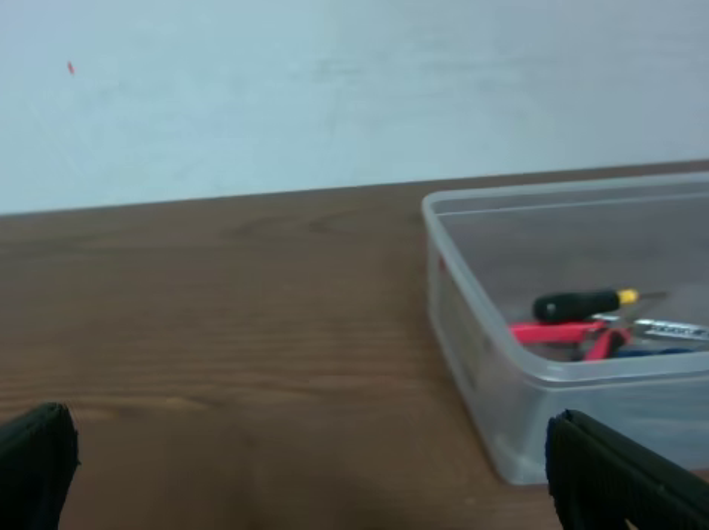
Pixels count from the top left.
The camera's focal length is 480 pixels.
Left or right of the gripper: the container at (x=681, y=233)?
Right
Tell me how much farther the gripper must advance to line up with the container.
11.1 inches
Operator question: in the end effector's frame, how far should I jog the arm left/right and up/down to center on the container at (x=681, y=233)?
Right by 11.5 inches, then down by 2.9 inches
